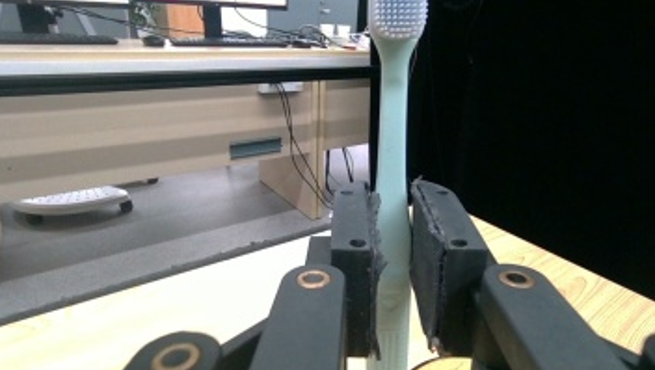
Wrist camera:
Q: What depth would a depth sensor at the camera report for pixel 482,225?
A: 0.540 m
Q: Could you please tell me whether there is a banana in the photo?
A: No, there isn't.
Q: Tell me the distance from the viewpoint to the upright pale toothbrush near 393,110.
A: 0.093 m
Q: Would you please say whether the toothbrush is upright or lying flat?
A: The toothbrush is upright.
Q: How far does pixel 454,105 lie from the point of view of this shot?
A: 1.441 m
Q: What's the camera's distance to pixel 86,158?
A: 1.277 m
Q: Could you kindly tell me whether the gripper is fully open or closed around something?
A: Closed around something.
